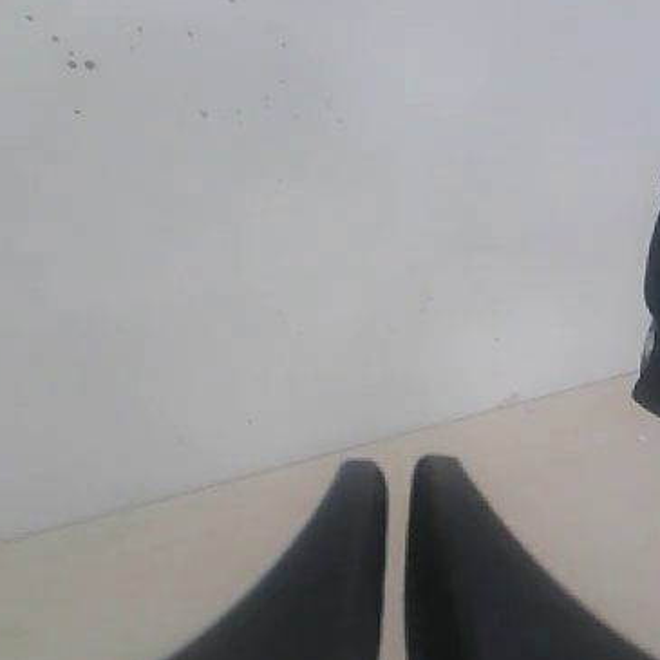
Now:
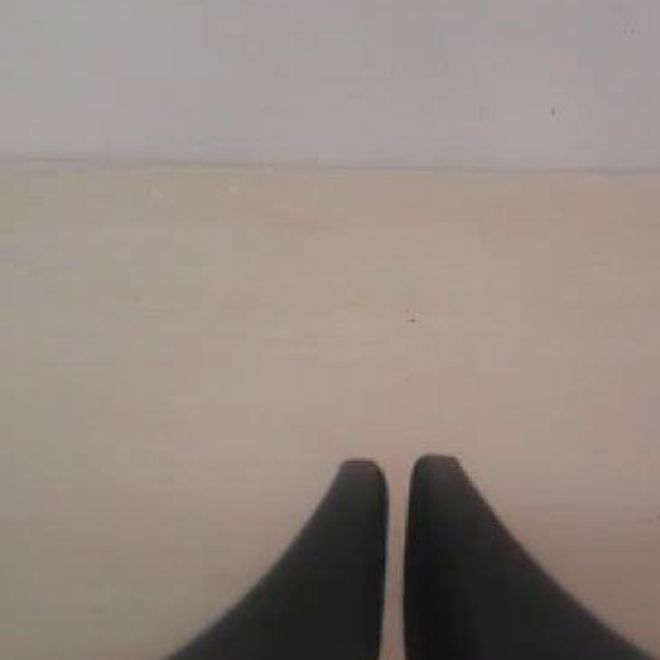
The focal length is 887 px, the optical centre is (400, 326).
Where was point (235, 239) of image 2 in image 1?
out of view
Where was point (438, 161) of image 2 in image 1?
[155, 499]
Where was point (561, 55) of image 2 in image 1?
[250, 379]
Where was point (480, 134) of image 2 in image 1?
[191, 465]
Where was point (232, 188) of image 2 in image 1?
out of view
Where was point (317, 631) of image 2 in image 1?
on the gripper
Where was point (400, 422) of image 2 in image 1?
out of view
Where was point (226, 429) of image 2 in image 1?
out of view
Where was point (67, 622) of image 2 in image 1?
out of view
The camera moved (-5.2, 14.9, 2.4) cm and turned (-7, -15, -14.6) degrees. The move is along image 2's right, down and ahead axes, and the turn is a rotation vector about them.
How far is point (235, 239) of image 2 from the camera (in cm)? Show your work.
Same point in image 1: out of view, so can't triangulate
Estimated depth ≈ 59.3 cm
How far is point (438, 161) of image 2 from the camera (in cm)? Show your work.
Same point in image 1: (155, 499)
Lens distortion: small
Corrected for the turn = (155, 499) rotated by (7, 15, 14.6) degrees = (373, 350)
Parallax in y = 350 - 161 = 189 px
Pixels from centre = 350 - 326 = 24 px
Depth = (focal length × move down - pixels from centre × move ahead) / parallax = (887 × 14.9 - 24 × 2.4) / 189 = (13216.3 - 57.6) / 189 = 13158.7 / 189 = 69.6 cm
